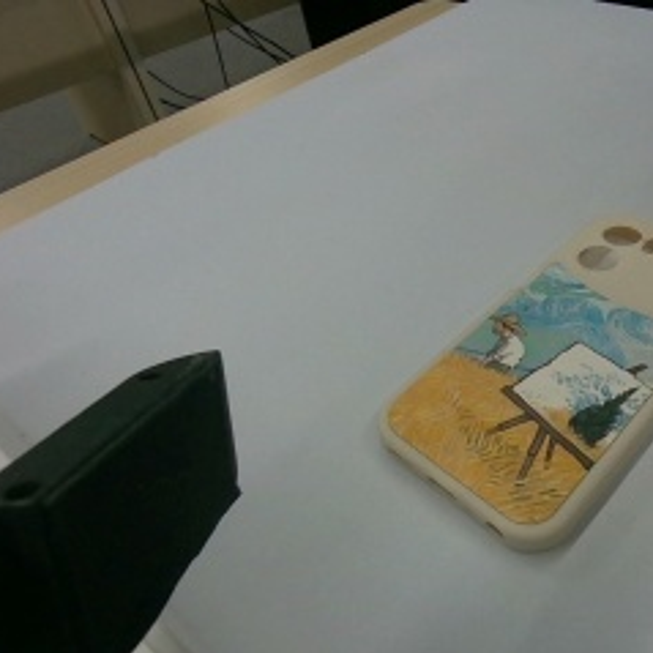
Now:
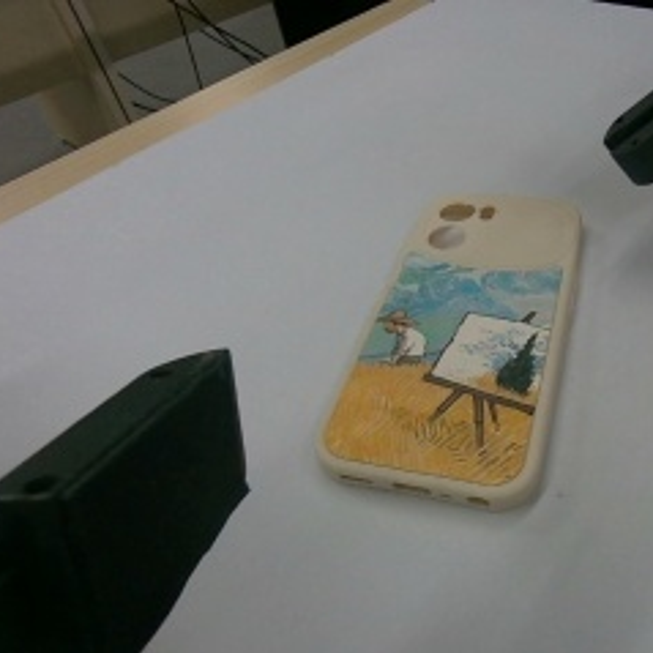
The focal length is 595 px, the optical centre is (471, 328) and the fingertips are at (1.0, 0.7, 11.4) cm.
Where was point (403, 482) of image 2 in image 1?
[436, 479]
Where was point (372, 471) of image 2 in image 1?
[415, 456]
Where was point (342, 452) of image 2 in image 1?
[398, 427]
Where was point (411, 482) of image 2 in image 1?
[443, 482]
